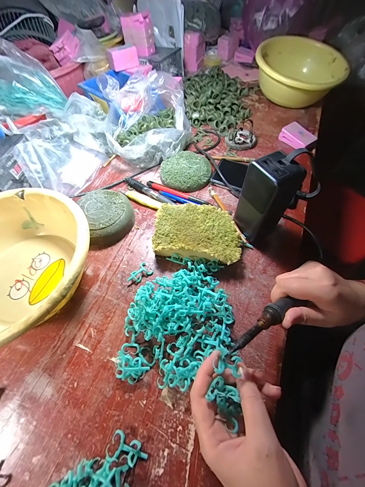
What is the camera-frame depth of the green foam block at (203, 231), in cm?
33.3
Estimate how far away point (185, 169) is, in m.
0.417
